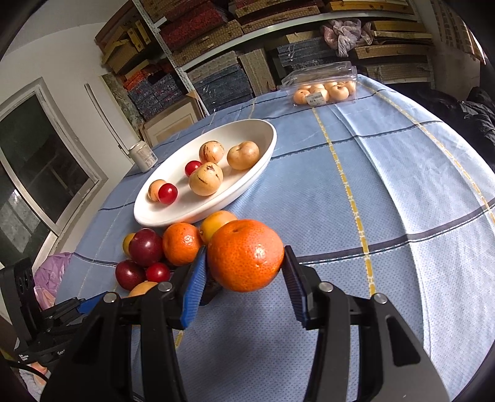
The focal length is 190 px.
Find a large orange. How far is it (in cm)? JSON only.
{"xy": [244, 254], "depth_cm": 9.7}
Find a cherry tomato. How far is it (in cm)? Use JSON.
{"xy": [167, 193], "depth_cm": 27.0}
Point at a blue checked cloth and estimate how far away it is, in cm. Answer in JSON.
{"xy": [370, 179], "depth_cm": 16.6}
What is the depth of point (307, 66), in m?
0.955
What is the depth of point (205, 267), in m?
0.105
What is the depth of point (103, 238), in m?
0.350
